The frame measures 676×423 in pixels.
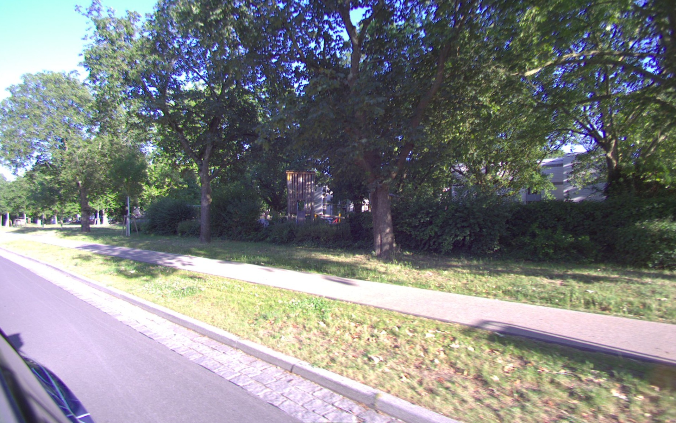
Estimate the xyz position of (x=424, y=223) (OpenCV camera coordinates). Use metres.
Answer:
(2.61, 0.37, 9.98)

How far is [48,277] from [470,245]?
1122cm

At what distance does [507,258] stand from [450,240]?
146 centimetres

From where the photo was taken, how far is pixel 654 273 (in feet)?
21.0

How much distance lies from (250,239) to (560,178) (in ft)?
183

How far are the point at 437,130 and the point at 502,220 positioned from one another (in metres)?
2.81

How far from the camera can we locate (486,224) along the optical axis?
9254mm

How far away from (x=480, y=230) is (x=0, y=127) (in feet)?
104

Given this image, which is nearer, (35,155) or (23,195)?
(35,155)

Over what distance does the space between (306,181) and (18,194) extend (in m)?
47.9

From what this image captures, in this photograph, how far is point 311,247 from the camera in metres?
13.1

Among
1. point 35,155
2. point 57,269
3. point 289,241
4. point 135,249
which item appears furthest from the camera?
point 35,155

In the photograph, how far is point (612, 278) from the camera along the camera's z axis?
6109mm

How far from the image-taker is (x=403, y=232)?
34.2ft

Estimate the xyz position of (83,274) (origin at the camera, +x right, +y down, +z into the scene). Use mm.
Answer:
(-6404, 1605, 9034)

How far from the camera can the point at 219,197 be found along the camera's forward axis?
60.8 ft

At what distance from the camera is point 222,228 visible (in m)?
17.5

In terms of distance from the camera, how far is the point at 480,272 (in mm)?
7392

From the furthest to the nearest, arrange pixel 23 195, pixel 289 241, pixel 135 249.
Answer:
pixel 23 195 > pixel 135 249 > pixel 289 241

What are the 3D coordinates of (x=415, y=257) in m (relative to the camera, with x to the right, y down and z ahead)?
(2.20, 1.21, 9.27)

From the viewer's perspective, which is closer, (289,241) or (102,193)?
(289,241)

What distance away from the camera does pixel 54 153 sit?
25247mm

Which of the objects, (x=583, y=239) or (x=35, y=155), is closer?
(x=583, y=239)
